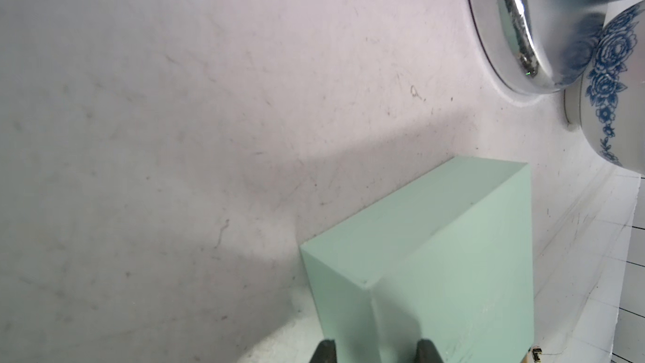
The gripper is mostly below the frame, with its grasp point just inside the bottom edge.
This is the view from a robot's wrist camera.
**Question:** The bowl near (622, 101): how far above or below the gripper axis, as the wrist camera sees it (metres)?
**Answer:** You need 0.038m up.

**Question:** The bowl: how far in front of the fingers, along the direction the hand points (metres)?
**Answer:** 0.128m.

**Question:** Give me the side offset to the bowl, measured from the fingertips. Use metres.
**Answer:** Around 0.162m right.

